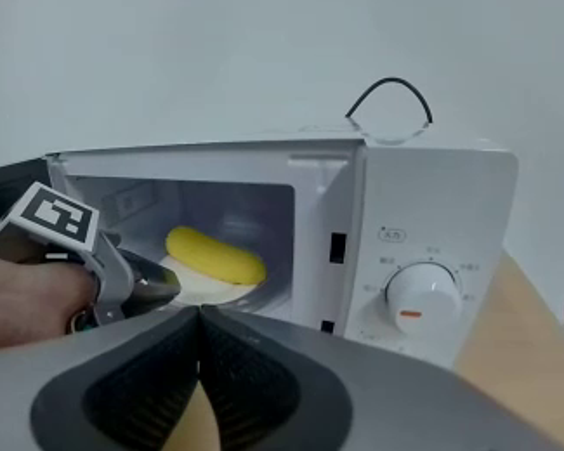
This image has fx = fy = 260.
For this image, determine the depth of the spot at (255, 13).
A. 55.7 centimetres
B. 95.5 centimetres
A

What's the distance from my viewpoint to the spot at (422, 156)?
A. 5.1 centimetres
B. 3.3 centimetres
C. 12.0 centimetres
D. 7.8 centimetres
C

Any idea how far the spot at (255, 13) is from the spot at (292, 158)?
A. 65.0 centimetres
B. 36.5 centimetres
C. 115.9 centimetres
A

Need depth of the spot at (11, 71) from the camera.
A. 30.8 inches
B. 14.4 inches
A

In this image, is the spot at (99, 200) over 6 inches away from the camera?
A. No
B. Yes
B

